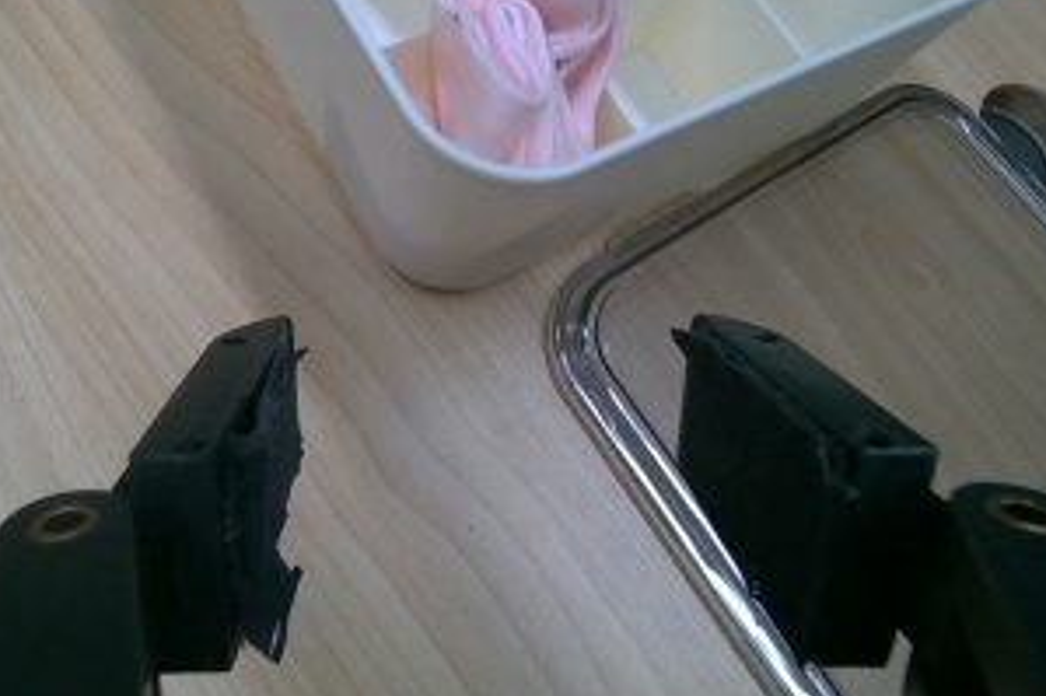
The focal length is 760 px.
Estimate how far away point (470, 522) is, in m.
0.202
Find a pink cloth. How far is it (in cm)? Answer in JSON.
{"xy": [526, 22], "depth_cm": 18.3}
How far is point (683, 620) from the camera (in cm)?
20.3
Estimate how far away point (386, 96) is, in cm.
15.4
